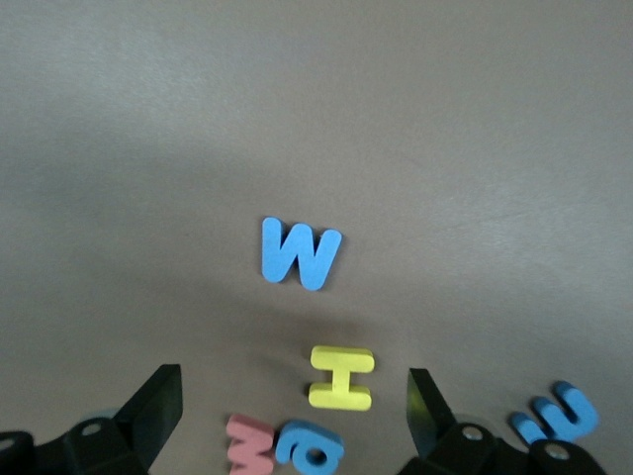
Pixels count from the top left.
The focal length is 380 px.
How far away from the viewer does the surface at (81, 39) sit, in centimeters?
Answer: Roughly 18.4 centimeters from the viewpoint.
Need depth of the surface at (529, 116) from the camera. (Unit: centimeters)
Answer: Roughly 18.1 centimeters.
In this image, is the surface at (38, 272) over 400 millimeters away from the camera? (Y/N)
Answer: N
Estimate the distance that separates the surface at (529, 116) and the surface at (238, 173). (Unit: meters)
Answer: The distance is about 0.142 meters.
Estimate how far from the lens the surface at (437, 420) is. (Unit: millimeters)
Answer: The surface at (437, 420) sits about 115 millimeters away.
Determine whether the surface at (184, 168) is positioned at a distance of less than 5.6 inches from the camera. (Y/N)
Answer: N
